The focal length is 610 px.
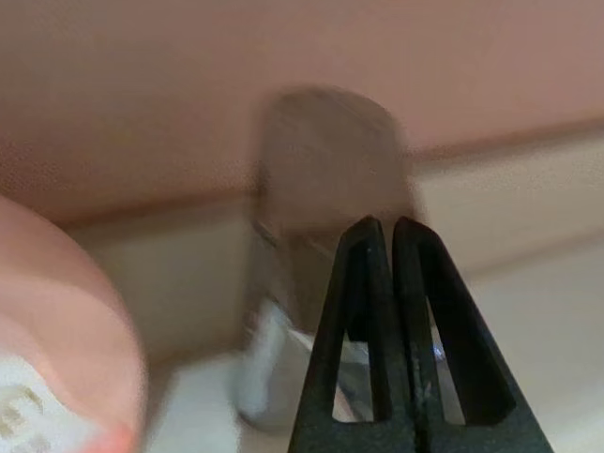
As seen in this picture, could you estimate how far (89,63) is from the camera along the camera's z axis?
0.616 feet

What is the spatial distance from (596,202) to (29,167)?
30.8 cm

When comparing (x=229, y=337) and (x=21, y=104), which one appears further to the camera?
(x=229, y=337)

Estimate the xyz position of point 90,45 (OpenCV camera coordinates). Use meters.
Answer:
(-0.062, -0.053, 0.184)

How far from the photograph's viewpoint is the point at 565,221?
1.178ft

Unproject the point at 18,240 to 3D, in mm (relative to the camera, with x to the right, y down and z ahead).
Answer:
(-78, 4, 170)

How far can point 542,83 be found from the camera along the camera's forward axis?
27.7cm

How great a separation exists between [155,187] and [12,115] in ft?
0.186

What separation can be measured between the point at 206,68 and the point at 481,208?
0.172m

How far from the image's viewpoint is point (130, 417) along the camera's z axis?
0.235m

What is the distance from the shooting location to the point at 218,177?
0.794 feet

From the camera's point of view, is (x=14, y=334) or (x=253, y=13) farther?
(x=253, y=13)

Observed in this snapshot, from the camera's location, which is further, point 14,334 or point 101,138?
point 101,138

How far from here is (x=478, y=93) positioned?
26.5 centimetres

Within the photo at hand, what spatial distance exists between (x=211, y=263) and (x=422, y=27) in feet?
0.424

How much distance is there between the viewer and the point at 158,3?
18.3cm

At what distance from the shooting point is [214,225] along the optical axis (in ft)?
0.834

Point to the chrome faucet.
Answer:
[332,165]
